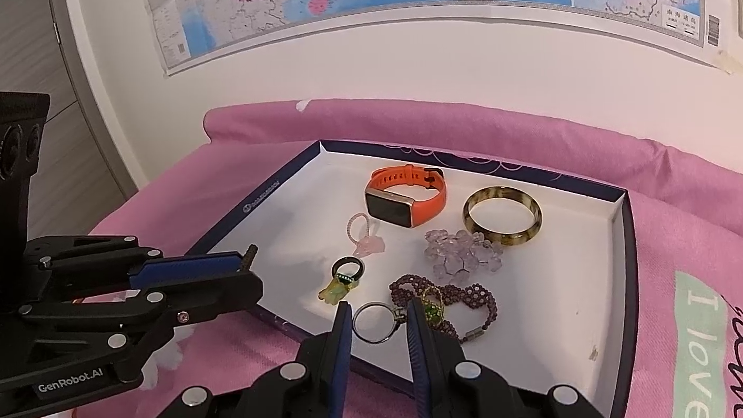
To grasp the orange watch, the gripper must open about 6.2 centimetres.
